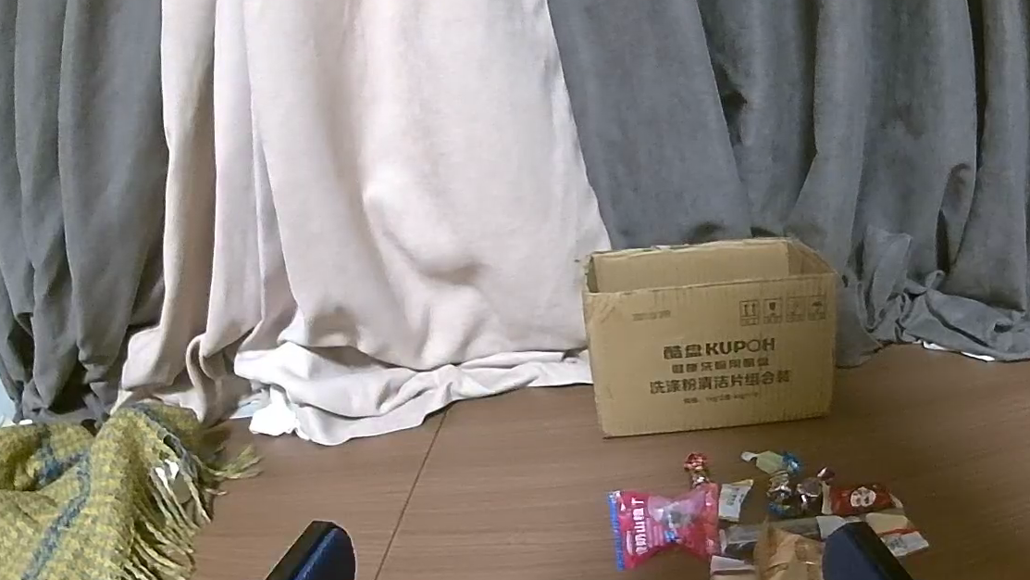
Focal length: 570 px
Does the cardboard box measure wider than 44 cm across?
(1) No
(2) Yes
1
